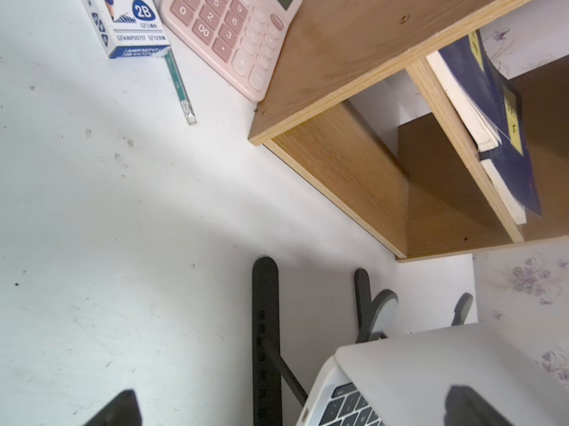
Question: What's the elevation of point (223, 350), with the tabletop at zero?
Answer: roughly 0.0 cm

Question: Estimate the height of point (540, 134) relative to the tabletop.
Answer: roughly 21.1 cm

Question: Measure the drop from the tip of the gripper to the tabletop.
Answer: roughly 17.2 cm

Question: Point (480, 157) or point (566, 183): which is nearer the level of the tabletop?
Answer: point (480, 157)

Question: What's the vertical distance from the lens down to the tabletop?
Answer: roughly 24.4 cm

